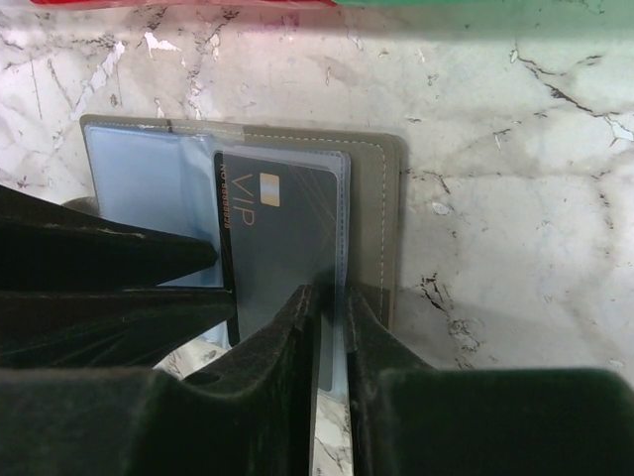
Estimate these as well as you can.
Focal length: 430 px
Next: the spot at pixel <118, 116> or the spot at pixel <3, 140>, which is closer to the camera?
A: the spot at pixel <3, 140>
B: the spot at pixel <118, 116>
B
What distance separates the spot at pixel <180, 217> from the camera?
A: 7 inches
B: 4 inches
A
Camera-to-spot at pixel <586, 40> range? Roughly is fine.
4 inches
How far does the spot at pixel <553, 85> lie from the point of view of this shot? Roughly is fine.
4 inches
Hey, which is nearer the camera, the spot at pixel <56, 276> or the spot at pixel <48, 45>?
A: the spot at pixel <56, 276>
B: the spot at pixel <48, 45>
A
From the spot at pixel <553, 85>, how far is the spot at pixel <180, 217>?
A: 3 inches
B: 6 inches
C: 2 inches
B
